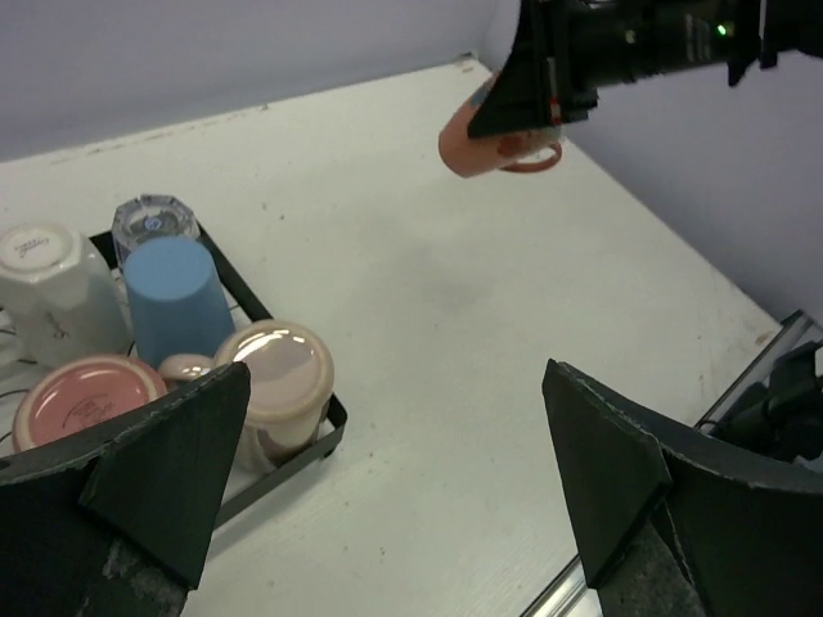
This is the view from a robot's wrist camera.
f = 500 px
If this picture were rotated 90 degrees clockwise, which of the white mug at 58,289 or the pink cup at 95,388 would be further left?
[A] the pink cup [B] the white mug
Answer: A
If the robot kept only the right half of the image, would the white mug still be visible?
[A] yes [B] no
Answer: B
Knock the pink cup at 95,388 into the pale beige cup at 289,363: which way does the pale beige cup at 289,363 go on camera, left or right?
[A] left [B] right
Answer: B
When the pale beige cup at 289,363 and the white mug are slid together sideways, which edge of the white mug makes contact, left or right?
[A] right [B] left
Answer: A
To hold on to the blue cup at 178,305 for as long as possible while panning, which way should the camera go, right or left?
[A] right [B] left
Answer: B
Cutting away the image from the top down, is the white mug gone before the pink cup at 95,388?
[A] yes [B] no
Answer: A
